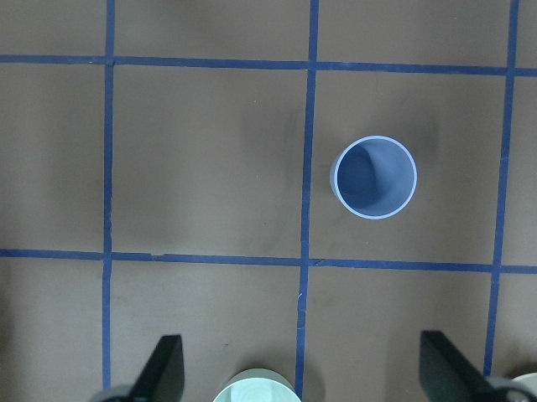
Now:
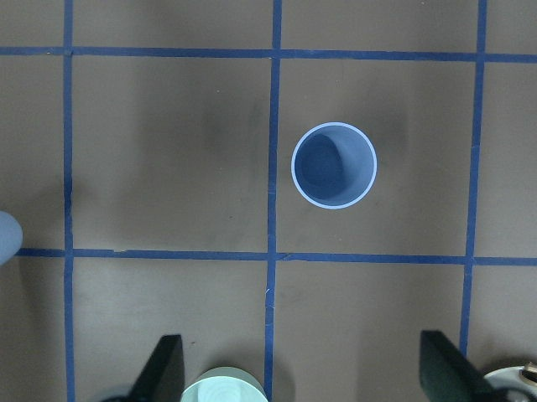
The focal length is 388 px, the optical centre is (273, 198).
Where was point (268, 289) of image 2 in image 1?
[300, 293]
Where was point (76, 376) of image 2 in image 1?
[112, 376]
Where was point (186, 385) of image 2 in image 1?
[220, 385]
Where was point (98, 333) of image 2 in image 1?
[134, 335]
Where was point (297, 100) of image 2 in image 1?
[332, 110]
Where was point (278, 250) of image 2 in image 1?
[311, 256]
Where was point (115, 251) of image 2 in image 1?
[152, 255]
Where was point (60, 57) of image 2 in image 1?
[102, 66]
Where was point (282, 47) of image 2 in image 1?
[318, 59]
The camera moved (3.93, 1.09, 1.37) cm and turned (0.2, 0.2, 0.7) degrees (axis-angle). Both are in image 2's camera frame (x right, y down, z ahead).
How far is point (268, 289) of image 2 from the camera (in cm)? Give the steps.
Same point in image 1: (300, 293)
Lens distortion: small
Corrected for the turn = (300, 293) rotated by (-0.2, -0.2, -0.7) degrees = (300, 294)
Disparity in x = 300 − 268 = 32 px
Pixels from centre = 300 − 273 = 27 px
Depth = (focal length × move right − pixels from centre × move ahead) / disparity = (388 × 3.93 − 27 × 1.37) / 32 = (1524.84 − 36.99) / 32 = 1487.85 / 32 = 46.5 cm
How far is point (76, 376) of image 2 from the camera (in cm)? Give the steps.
Same point in image 1: (112, 376)
Lens distortion: small
Corrected for the turn = (112, 376) rotated by (-0.2, -0.2, -0.7) degrees = (112, 380)
Disparity in x = 112 − 76 = 36 px
Pixels from centre = 112 − 273 = -161 px
Depth = (focal length × move right − pixels from centre × move ahead) / disparity = (388 × 3.93 − (-161) × 1.37) / 36 = (1524.84 − (-220.57)) / 36 = 1745.41 / 36 = 48.5 cm
